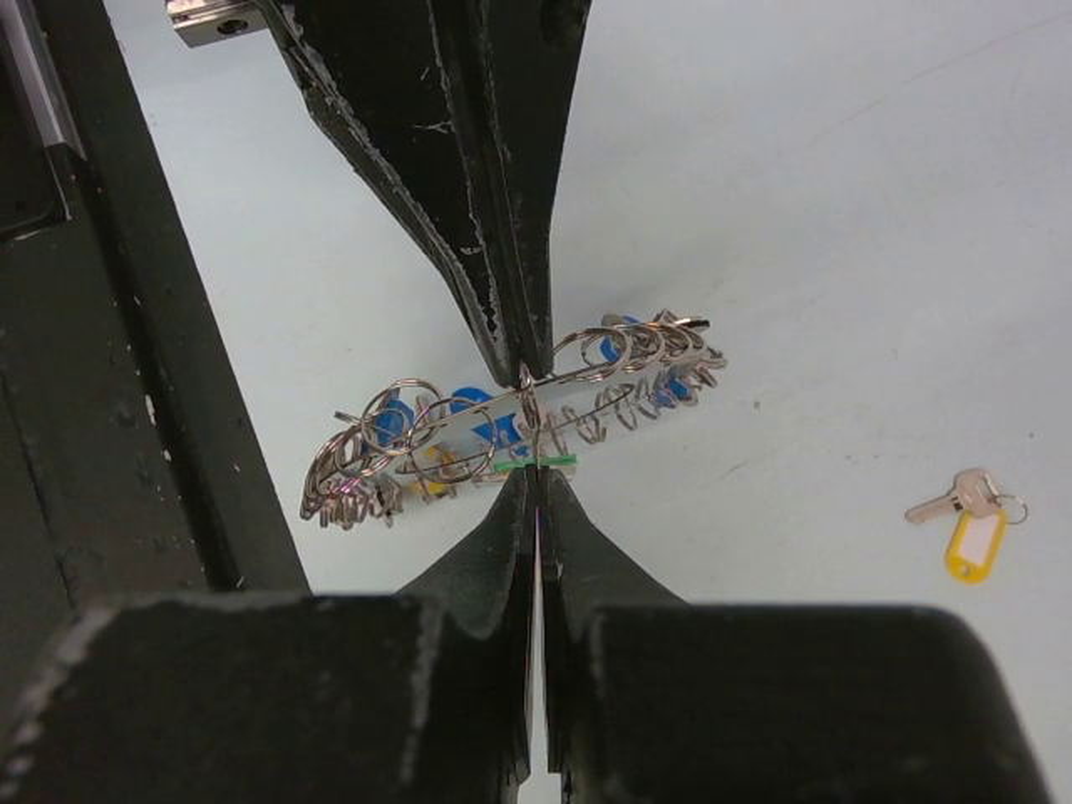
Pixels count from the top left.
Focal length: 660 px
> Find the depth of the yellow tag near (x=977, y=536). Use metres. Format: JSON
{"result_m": 0.350}
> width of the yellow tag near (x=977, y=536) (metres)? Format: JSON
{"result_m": 0.025}
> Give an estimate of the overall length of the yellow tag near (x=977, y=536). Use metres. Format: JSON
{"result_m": 0.037}
